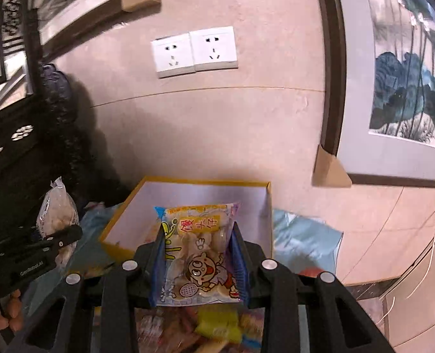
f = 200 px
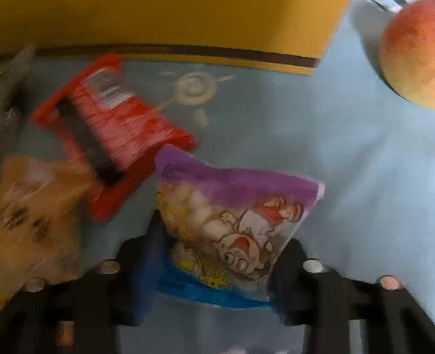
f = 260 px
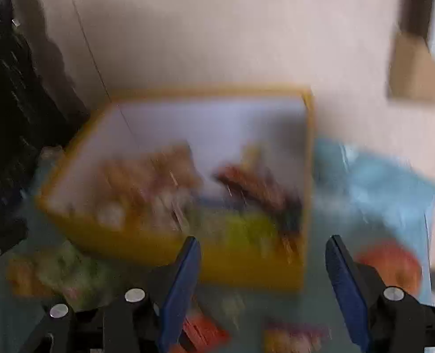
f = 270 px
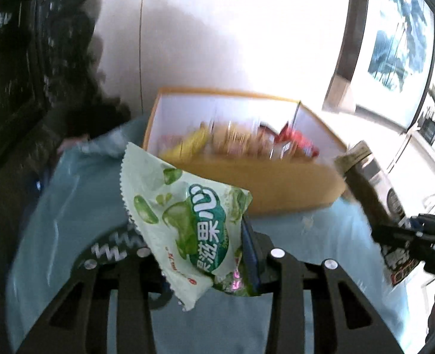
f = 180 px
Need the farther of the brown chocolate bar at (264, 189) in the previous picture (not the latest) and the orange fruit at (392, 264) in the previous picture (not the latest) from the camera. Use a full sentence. Checking the brown chocolate bar at (264, 189) in the previous picture (not the latest) against the orange fruit at (392, 264) in the previous picture (not the latest), the farther from the camera turns out to be the brown chocolate bar.
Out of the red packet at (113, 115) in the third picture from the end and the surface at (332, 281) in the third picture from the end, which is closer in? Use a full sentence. Comparing the red packet at (113, 115) in the third picture from the end and the surface at (332, 281) in the third picture from the end, the smaller distance from the camera belongs to the surface at (332, 281) in the third picture from the end.
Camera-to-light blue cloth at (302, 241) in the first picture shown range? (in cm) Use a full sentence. Measured from the camera, the light blue cloth at (302, 241) in the first picture shown is 40.9 centimeters away.
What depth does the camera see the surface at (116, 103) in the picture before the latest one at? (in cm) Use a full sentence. The distance from the camera to the surface at (116, 103) in the picture before the latest one is 43.0 centimeters.
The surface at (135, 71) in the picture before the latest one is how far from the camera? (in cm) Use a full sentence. The surface at (135, 71) in the picture before the latest one appears at a camera distance of 41.7 centimeters.
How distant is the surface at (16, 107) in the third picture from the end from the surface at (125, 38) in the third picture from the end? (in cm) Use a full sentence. The distance separating the surface at (125, 38) in the third picture from the end and the surface at (16, 107) in the third picture from the end is roughly 8.1 centimeters.
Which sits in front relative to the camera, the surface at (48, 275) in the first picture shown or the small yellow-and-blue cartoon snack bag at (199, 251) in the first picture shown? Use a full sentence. Checking the surface at (48, 275) in the first picture shown against the small yellow-and-blue cartoon snack bag at (199, 251) in the first picture shown, the one with less depth is the small yellow-and-blue cartoon snack bag at (199, 251) in the first picture shown.
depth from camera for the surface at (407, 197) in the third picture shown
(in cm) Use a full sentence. Looking through the camera, the surface at (407, 197) in the third picture shown is about 29.4 centimeters away.
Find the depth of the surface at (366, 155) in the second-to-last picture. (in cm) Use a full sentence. The camera sees the surface at (366, 155) in the second-to-last picture at a depth of 35.6 centimeters.
